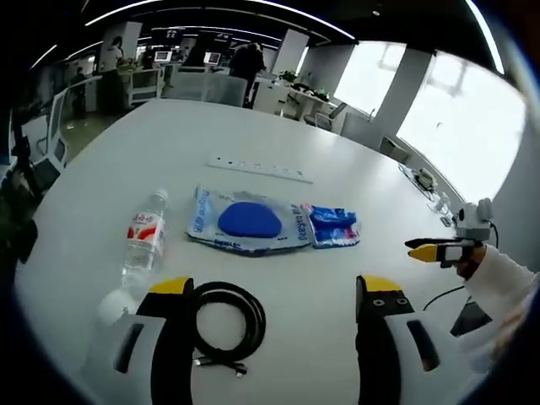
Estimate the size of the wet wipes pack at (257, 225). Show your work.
True size: about 20.9 cm
Edge pixels: (192, 211), (312, 237)
Apparent size = sqrt((312 - 192)^2 + (237 - 211)^2) = 123 px
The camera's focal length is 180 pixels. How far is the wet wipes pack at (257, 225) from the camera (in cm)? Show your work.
Depth = focal length * true size / apparent size = 180 * 20.9 / 123 = 30.6 cm
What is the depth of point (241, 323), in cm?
18.7
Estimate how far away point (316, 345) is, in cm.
18.5
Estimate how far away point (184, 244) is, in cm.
24.4
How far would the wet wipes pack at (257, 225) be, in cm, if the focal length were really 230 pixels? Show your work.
Depth = focal length * true size / apparent size = 230 * 20.9 / 123 = 39.1 cm
